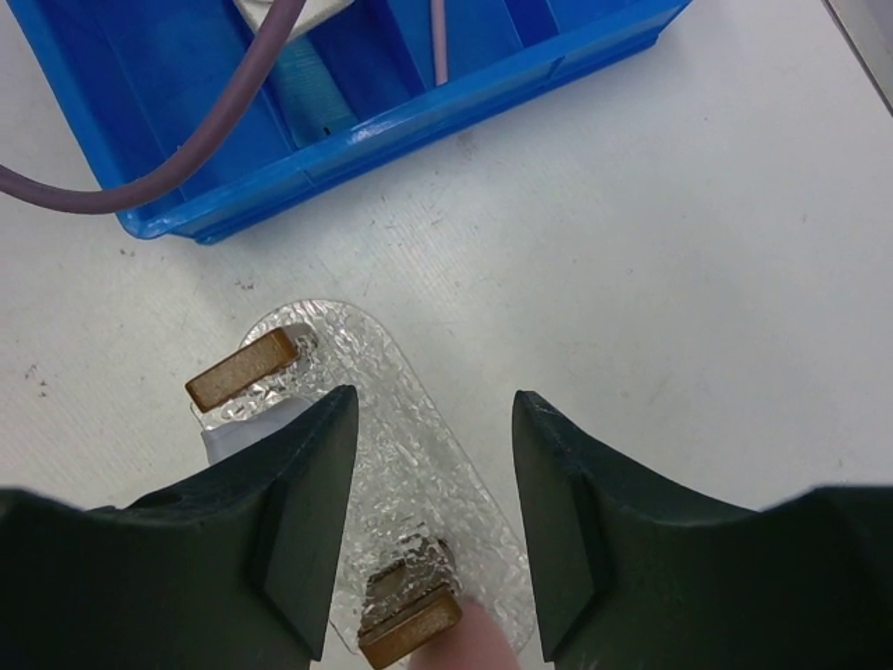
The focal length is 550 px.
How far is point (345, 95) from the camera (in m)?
0.352
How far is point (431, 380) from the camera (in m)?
0.375
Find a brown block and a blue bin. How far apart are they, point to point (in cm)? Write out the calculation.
Brown block: pixel (271, 352), depth ≈ 28.6 cm
Blue bin: pixel (137, 70), depth ≈ 34.6 cm
Gap across the image ≈ 20.6 cm
Depth gap = 34.6 - 28.6 = 6.0 cm
Straight-line distance = sqrt(gap across the image^2 + depth gap^2) = sqrt(20.6^2 + 6.0^2) = 21.5 cm
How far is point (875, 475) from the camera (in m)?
0.400
